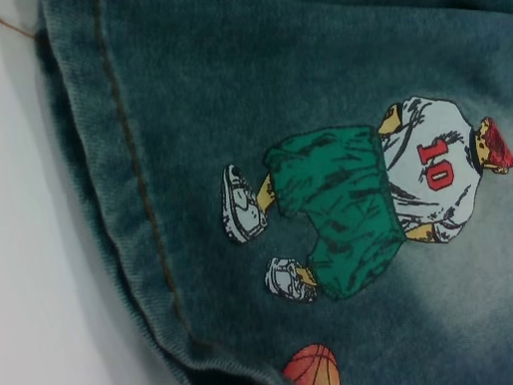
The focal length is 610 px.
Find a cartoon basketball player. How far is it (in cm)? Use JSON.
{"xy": [374, 206], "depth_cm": 23.4}
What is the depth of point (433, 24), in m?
0.256
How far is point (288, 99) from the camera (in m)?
0.216
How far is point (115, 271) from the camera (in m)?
0.171
